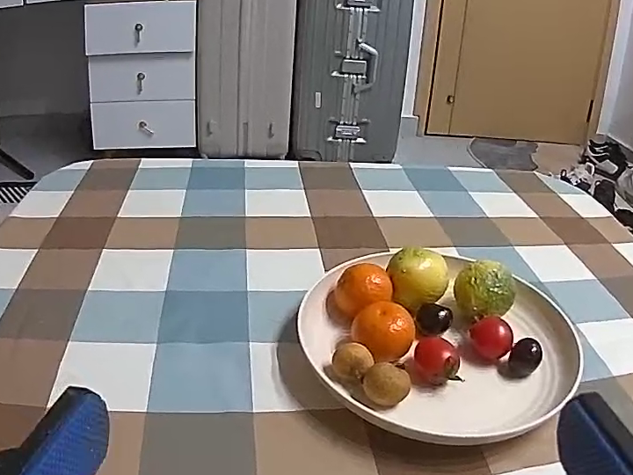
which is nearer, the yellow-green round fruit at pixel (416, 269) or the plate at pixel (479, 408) plate
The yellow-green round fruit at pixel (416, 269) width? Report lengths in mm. 42
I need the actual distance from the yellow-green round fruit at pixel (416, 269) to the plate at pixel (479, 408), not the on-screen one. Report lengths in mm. 114
